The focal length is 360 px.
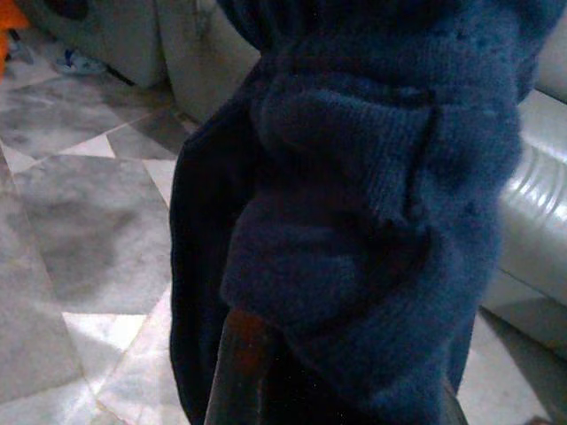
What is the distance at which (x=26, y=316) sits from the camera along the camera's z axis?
72.1 cm

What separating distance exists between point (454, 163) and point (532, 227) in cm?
77.1

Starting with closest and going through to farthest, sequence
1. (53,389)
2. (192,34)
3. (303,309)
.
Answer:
(303,309), (53,389), (192,34)

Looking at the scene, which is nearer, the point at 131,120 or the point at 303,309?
the point at 303,309

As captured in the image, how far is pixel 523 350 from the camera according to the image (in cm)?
96.1

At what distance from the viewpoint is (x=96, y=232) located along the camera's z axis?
85.2 centimetres

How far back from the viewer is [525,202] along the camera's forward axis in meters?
0.69

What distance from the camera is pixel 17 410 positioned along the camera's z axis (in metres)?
0.64

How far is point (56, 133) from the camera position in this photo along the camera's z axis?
992 millimetres

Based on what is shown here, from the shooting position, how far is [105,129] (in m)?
1.03

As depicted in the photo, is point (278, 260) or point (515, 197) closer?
point (278, 260)

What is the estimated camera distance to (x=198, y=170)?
0.10 m

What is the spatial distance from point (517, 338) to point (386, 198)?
1157mm

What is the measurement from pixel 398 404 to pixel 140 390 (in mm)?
779

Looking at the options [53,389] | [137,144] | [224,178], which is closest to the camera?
[224,178]

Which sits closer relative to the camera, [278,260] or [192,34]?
[278,260]

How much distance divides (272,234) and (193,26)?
863 mm

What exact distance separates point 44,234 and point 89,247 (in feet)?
0.35

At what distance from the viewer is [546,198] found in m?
0.69

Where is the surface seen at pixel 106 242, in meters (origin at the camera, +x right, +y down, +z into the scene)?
(-0.421, 0.071, 0.844)

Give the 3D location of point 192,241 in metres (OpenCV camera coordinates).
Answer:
(-0.027, 0.008, 0.104)

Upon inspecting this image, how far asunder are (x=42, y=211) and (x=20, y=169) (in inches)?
5.89

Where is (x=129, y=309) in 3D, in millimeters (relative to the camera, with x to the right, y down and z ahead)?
(-335, 209, 771)
